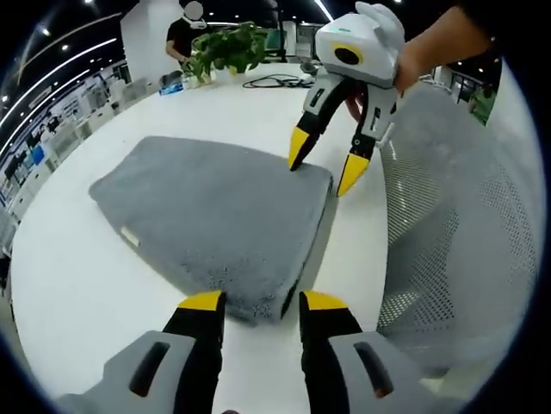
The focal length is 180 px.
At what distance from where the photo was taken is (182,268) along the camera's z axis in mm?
131

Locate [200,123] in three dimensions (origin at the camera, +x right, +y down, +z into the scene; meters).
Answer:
(-0.160, -0.197, 0.360)

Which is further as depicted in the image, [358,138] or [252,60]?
[252,60]

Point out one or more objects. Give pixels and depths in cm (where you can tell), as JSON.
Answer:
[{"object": "grey towel", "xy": [207, 220], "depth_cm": 15.8}, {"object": "round table", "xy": [86, 293]}, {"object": "person", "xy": [182, 36]}, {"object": "dark cable", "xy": [274, 83]}, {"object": "potted plant", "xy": [225, 50]}]

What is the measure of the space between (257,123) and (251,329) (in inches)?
13.53

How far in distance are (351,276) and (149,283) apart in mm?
192

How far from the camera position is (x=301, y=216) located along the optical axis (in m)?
0.177

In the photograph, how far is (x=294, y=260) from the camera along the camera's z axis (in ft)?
0.485

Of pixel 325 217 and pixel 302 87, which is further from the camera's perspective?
pixel 302 87

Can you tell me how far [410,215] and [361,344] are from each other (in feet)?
0.598

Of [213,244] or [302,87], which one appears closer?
[213,244]

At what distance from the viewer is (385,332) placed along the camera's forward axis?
10.5 cm

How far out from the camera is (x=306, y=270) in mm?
152

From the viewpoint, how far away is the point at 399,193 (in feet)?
0.655

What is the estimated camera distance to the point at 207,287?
12.7cm

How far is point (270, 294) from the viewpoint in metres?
0.130

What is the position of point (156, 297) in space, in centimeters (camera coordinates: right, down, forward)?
(-10.6, 8.0, 13.2)

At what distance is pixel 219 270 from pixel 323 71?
23.8 centimetres
